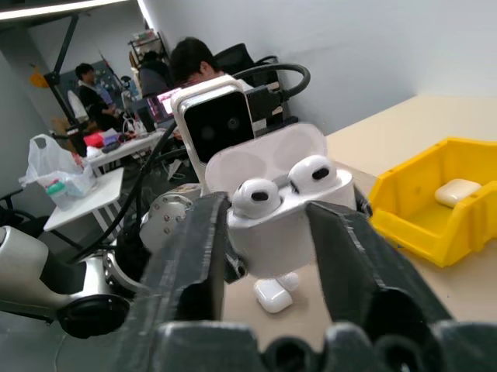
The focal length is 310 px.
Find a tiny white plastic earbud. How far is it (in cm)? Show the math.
Position in the image: (256, 199)
Edges: (251, 179), (259, 217)
Size in pixels = √((259 − 251)² + (217 − 179)²) = 39 px
Actual size ≈ 1.5 cm
Depth = focal length × actual size ÷ size in pixels = 310 × 1.5 ÷ 39 = 11.9 cm
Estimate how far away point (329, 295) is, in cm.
8.0
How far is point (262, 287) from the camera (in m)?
0.351
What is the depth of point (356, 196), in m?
0.141
